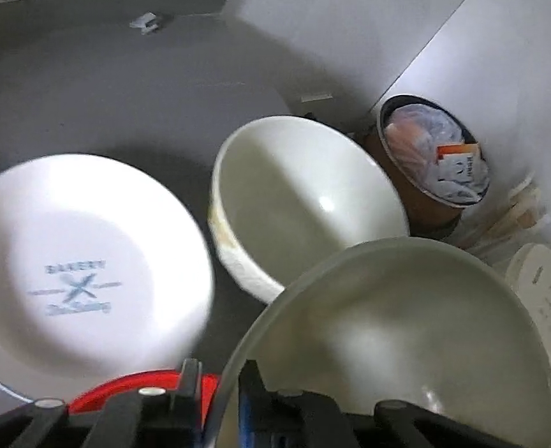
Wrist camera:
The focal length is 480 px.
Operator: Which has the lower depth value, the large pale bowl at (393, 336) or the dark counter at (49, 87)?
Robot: large pale bowl
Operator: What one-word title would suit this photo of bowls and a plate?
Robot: Tableware
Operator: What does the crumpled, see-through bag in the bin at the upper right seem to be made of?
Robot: Thin clear plastic
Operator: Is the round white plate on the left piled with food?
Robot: No, the plate is empty.
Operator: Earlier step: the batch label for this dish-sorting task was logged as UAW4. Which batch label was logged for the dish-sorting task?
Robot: UAW4
